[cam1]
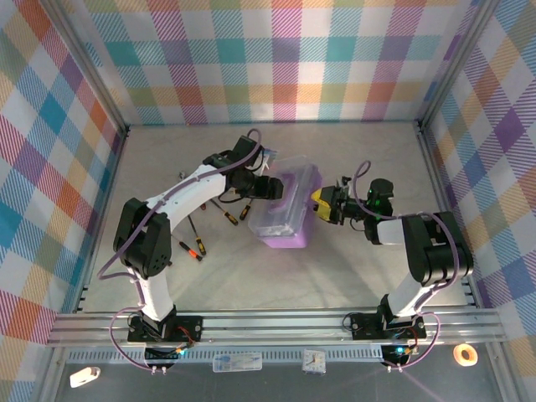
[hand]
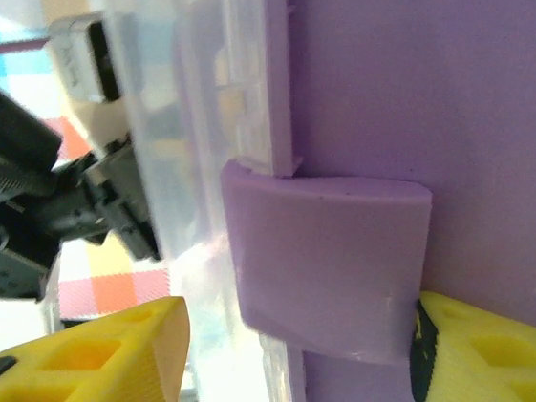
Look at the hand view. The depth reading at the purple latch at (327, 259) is eight centimetres.
